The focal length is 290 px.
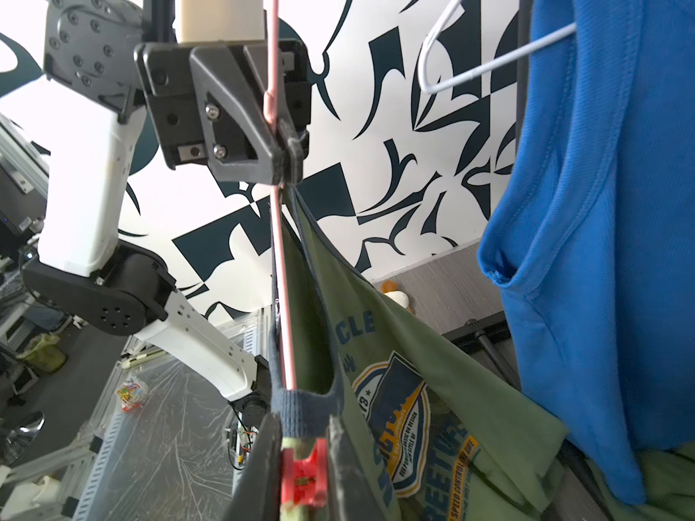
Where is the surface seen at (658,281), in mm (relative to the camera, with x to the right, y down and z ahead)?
(213, 14, 230)

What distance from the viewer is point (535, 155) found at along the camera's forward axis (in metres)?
0.190

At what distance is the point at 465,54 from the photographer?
57.6 cm

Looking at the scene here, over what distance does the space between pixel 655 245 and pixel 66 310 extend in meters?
0.533

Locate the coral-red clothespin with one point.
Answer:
(304, 479)

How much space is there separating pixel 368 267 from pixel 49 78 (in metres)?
0.697

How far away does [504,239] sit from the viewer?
23.3cm

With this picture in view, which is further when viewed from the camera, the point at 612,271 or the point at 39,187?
the point at 39,187

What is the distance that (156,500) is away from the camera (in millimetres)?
513

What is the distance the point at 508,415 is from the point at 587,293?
0.203m

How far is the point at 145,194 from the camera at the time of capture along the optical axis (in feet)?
1.898

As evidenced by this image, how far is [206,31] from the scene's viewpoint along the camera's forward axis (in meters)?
0.168

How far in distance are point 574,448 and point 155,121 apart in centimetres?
55.6

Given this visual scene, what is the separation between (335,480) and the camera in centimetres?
6.9

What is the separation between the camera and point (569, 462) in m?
0.408

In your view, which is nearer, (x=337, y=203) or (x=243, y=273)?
(x=337, y=203)

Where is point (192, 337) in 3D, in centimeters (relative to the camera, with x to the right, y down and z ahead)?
(-21.8, 10.1, 38.4)

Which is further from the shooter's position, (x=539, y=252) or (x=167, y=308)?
(x=167, y=308)
